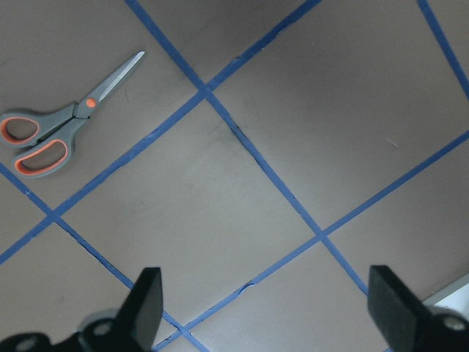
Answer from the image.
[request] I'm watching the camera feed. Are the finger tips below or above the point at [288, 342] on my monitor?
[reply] Above
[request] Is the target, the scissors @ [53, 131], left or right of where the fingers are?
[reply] Left
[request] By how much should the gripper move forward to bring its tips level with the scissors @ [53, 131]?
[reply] Around 20.7 cm
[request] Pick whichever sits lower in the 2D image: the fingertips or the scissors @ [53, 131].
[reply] The fingertips
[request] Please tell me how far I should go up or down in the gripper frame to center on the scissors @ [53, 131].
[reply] Up: 8.4 cm
